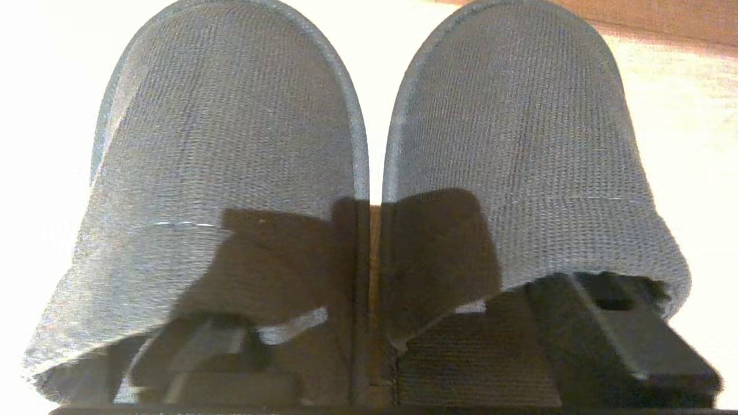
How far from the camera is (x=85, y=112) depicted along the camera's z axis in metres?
0.152
